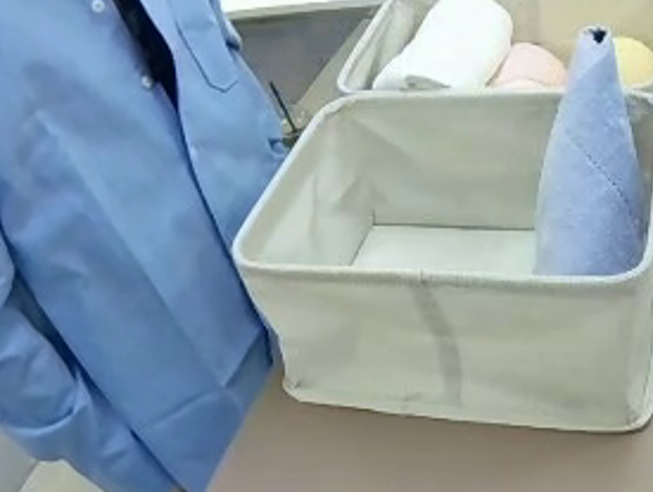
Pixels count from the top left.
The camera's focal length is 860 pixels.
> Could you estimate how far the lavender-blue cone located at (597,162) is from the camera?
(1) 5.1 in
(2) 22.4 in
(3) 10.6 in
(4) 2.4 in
(2)
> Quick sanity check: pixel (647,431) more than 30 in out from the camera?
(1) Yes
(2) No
(2)
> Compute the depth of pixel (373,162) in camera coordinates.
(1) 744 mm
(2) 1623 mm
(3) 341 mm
(1)
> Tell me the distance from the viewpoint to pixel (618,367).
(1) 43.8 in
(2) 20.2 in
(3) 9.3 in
(2)
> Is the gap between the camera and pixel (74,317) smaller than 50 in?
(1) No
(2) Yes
(2)
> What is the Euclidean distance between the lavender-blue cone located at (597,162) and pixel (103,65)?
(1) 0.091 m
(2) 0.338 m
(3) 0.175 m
(2)
